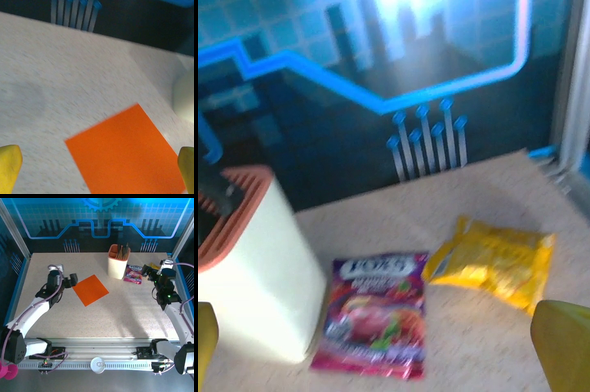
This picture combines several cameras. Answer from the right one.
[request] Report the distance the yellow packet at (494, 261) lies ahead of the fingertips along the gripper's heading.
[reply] Approximately 220 millimeters.
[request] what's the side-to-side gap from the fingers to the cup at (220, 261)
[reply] Estimate: 117 millimeters left.
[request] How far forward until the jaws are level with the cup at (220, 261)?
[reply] 132 millimeters or so.
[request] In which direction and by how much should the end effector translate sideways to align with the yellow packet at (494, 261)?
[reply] Around 138 millimeters right.
